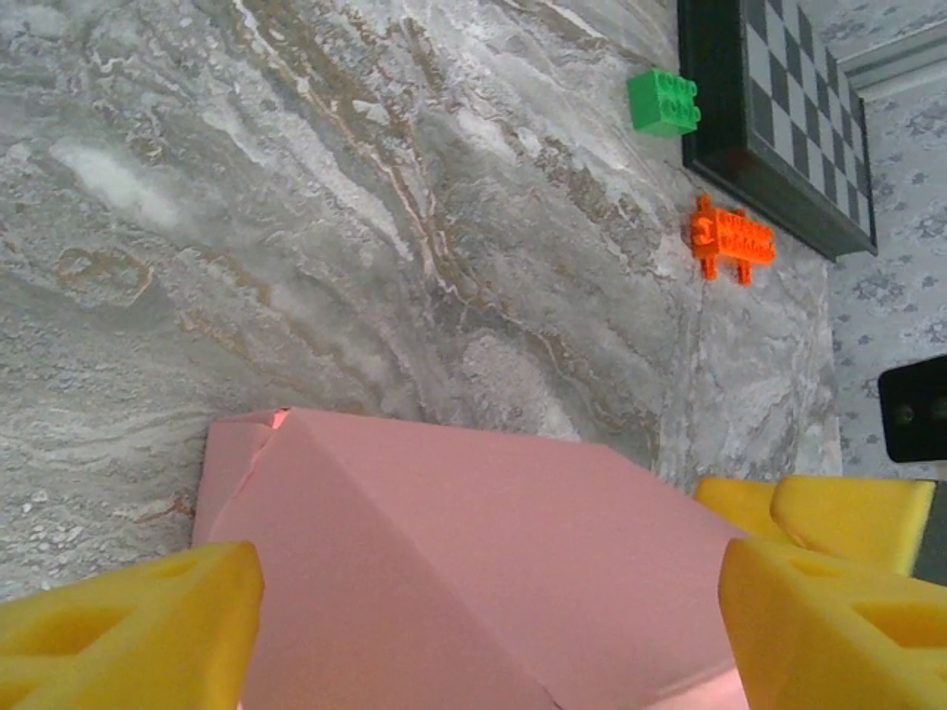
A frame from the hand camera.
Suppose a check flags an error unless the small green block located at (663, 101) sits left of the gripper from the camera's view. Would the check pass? no
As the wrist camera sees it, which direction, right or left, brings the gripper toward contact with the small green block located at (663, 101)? right
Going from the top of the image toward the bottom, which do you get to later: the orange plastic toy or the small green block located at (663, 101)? the orange plastic toy
